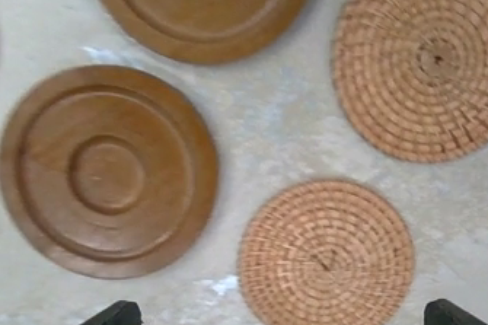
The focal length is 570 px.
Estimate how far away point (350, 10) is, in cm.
28.3
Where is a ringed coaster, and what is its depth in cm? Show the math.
Location: (107, 153)
Endpoints: (108, 66), (108, 277)
Span in the image = 277 - 66 = 211 px
True span ≈ 10.8 cm
Distance = focal length * true span / span in the image = 570 * 10.8 / 211 = 29.2 cm
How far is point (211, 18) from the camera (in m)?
0.273
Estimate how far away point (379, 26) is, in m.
0.287
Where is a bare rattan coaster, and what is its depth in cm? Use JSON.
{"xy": [433, 53], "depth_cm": 29.3}
